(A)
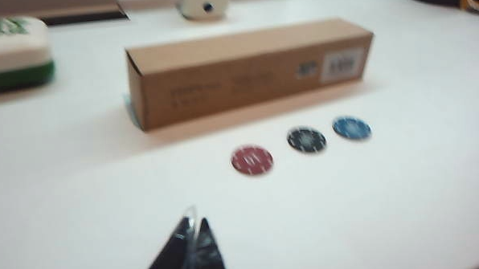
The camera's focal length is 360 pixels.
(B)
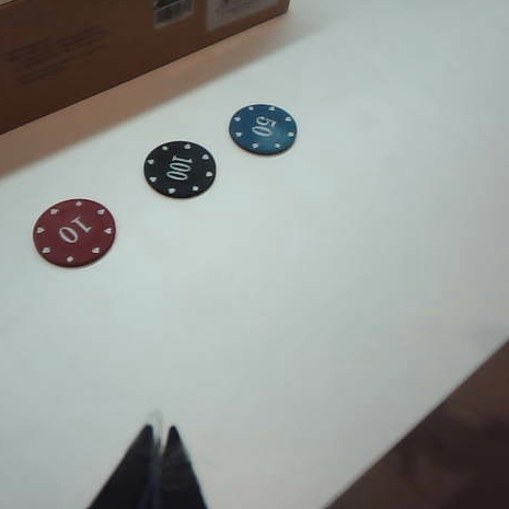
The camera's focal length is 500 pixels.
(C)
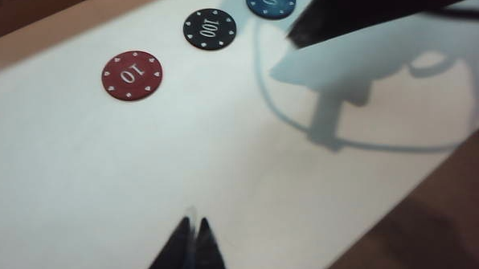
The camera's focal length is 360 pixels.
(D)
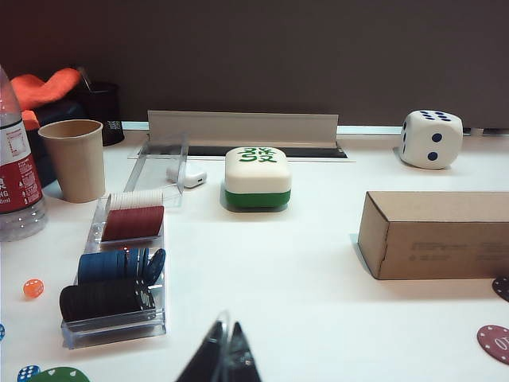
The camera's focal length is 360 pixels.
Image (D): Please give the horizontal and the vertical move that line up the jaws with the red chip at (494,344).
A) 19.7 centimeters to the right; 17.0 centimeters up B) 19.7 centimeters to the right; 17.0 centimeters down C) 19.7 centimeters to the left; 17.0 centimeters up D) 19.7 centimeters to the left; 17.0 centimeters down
B) 19.7 centimeters to the right; 17.0 centimeters down
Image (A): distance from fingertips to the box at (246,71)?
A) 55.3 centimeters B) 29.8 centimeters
B) 29.8 centimeters
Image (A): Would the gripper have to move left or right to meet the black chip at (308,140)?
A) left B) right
B) right
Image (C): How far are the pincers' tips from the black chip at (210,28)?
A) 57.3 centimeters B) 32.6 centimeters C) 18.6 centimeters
C) 18.6 centimeters
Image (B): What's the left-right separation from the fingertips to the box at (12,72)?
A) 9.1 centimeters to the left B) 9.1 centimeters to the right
A) 9.1 centimeters to the left
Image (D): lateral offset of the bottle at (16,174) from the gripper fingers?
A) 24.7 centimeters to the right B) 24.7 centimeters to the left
B) 24.7 centimeters to the left
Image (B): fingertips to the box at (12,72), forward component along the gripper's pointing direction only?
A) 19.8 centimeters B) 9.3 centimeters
A) 19.8 centimeters
